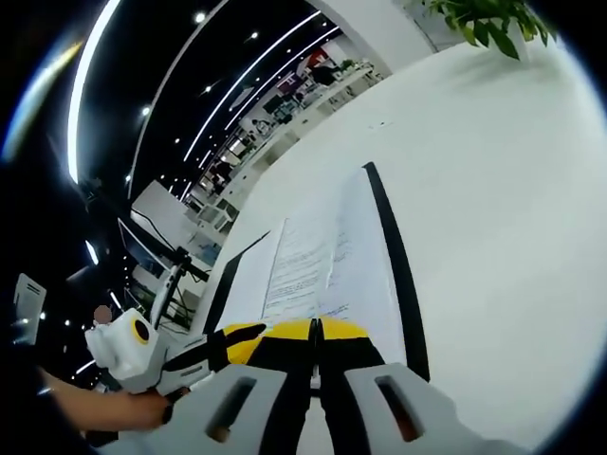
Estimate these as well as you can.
Find the depth of pixel (325, 66). Roughly is fine. Reply in plain English.
About 3.21 meters from the camera.

Pixel (301, 145) closer than 2.2 meters to the lens?
Yes

Need to know if pixel (268, 271) is further from the camera than pixel (264, 80).
No

